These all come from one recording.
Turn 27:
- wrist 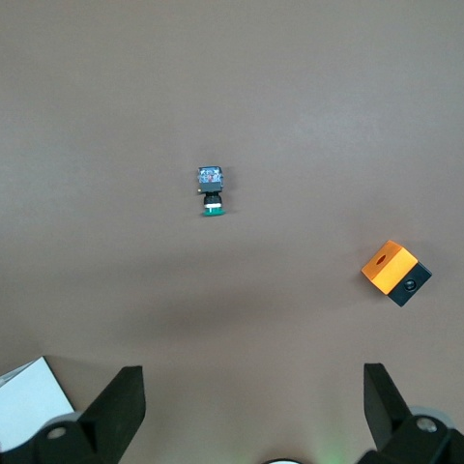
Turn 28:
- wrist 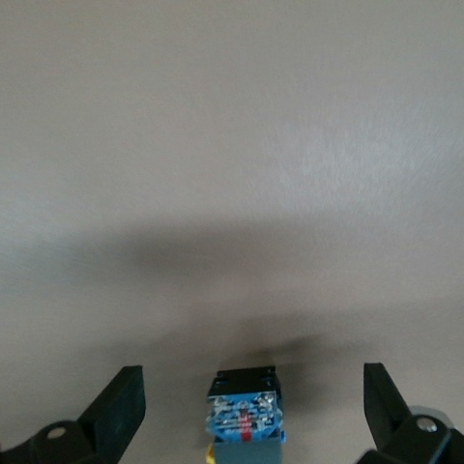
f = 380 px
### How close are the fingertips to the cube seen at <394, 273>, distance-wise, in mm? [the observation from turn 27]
445 millimeters

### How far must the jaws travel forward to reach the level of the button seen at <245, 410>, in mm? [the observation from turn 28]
9 millimeters

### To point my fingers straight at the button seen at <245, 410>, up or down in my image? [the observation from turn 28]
Down

